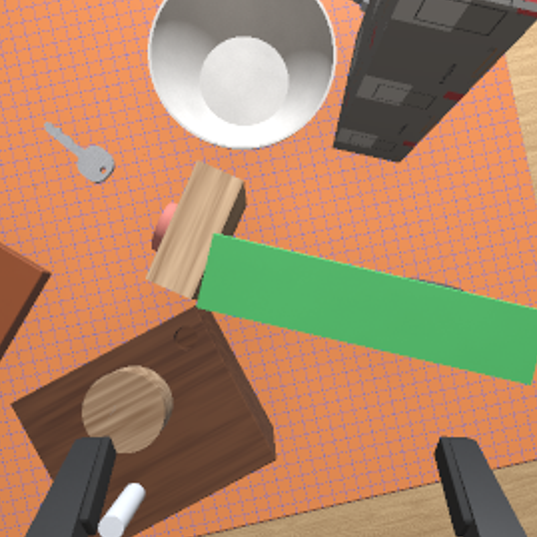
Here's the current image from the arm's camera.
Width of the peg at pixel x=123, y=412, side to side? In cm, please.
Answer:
Approx. 3.7 centimetres.
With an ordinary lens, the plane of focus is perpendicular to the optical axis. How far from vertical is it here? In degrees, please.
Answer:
Approx. 86°.
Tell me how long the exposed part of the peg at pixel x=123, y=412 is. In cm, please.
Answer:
Approx. 2.1 centimetres.
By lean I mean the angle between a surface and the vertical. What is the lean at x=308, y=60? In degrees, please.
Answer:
Approx. 40°.
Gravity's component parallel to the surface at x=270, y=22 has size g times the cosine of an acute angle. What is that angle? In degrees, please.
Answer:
Approx. 44°.
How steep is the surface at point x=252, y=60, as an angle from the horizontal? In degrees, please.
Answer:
Approx. 0°.
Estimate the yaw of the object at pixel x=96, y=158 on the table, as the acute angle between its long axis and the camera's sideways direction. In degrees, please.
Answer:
Approx. 39°.
